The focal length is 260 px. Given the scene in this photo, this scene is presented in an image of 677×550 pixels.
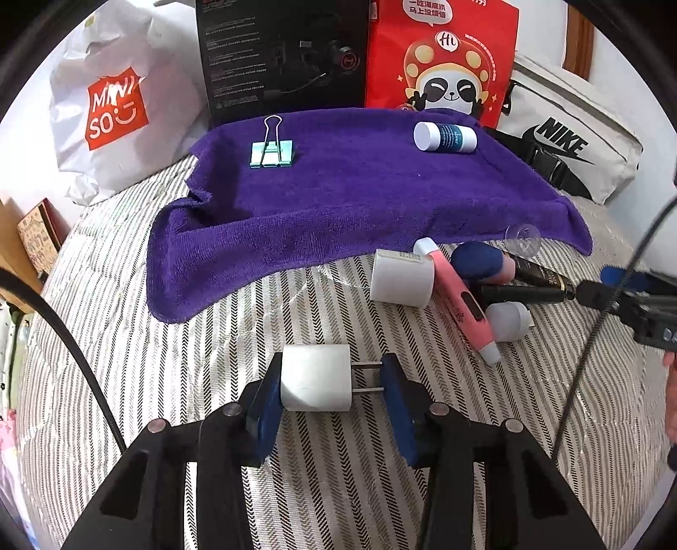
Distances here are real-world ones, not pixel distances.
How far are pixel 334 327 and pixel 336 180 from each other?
137 millimetres

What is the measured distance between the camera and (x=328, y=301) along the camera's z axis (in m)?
0.15

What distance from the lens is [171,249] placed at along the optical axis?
4.96 inches

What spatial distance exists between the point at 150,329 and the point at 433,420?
16.3 cm

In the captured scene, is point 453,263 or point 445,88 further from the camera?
point 445,88

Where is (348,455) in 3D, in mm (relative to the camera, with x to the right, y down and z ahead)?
(7, 73, 101)

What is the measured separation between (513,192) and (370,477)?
29.1cm

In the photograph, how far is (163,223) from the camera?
13.2cm

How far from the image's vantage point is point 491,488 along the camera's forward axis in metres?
0.05

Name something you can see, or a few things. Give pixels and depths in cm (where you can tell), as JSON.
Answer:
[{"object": "white Miniso bag", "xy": [113, 109]}, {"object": "red panda-print bag", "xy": [442, 59]}, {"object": "cream Nike waist bag", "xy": [567, 139]}, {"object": "striped bed", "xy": [127, 380], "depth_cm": 11.4}, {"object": "black product box", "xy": [284, 59]}]

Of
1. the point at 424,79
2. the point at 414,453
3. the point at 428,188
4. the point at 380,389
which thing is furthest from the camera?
the point at 424,79

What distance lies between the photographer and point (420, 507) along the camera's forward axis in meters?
0.08

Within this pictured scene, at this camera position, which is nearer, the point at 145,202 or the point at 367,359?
the point at 367,359

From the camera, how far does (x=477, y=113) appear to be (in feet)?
0.94

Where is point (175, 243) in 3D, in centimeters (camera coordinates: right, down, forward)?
(-8.8, -2.8, 12.4)

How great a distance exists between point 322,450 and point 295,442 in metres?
0.01

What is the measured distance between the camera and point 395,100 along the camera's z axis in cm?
26.8

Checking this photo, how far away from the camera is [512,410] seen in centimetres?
10.6
